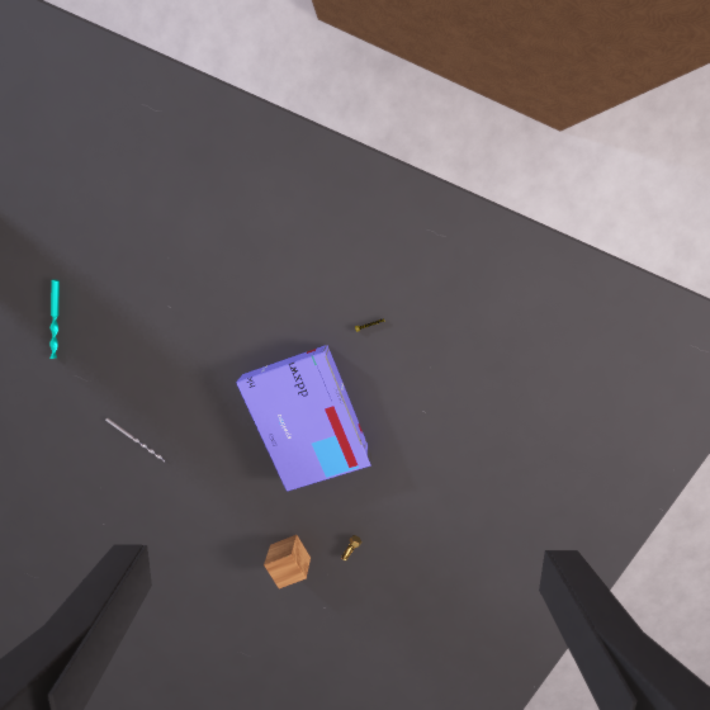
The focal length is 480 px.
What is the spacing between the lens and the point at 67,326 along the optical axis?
14.84 inches

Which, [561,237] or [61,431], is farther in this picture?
[61,431]

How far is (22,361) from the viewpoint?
1.272 feet

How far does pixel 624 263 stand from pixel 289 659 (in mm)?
460

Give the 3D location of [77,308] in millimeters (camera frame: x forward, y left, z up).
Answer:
(372, 217, 36)

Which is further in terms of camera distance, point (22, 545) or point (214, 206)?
point (22, 545)

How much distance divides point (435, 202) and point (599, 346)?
0.539ft

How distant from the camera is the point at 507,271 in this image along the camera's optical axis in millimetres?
347

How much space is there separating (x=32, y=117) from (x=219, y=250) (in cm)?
15.6

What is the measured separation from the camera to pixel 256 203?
1.123ft

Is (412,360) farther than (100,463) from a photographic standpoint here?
No

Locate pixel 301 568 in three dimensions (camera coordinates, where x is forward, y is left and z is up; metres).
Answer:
(0.401, 0.045, -0.180)

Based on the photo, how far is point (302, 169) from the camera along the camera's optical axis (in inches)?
13.15

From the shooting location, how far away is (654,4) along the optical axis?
566mm

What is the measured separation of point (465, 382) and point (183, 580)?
317mm

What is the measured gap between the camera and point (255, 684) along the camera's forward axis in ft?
1.555

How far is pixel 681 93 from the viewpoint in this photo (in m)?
1.125
